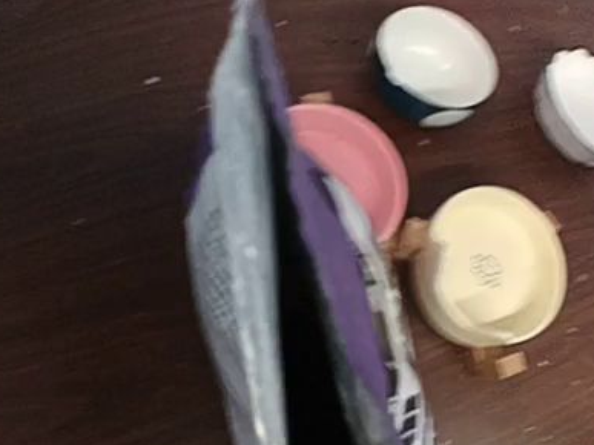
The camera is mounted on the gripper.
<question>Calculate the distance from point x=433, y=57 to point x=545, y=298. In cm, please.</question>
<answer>~24.8 centimetres.</answer>
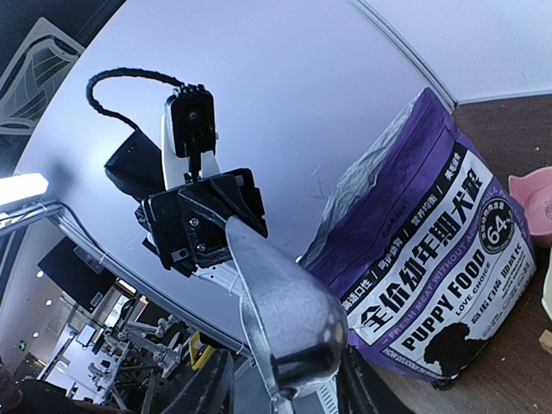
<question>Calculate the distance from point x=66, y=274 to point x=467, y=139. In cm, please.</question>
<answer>~99.1 centimetres.</answer>
